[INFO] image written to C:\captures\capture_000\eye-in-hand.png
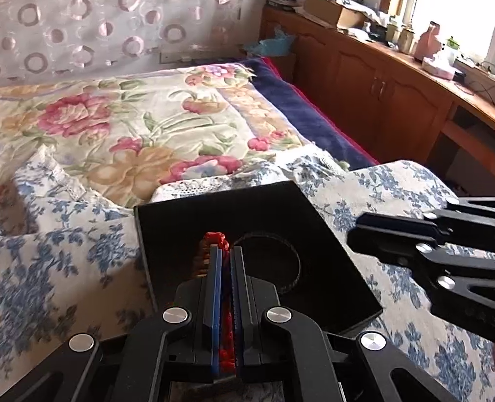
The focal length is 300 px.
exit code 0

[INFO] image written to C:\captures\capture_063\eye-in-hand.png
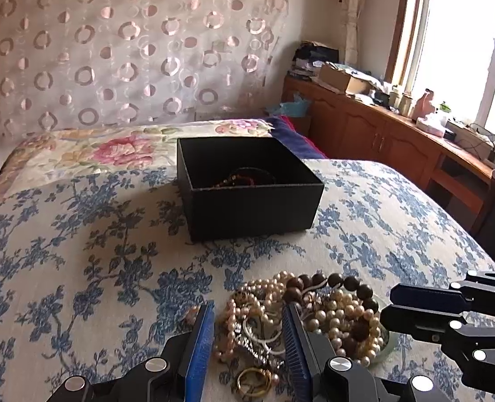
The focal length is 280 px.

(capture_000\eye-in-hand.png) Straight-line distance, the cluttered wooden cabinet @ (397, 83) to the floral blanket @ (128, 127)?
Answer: 118.6 cm
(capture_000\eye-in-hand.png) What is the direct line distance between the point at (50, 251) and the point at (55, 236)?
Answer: 1.5 cm
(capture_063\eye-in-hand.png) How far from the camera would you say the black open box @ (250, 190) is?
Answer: 23.3 cm
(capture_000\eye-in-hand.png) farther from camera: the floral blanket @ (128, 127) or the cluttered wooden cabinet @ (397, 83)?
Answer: the cluttered wooden cabinet
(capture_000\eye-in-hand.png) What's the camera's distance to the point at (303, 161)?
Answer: 81.4 cm
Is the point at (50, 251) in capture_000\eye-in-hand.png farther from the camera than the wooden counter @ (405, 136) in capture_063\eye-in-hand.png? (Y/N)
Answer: N
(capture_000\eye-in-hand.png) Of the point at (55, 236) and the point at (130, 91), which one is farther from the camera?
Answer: the point at (130, 91)
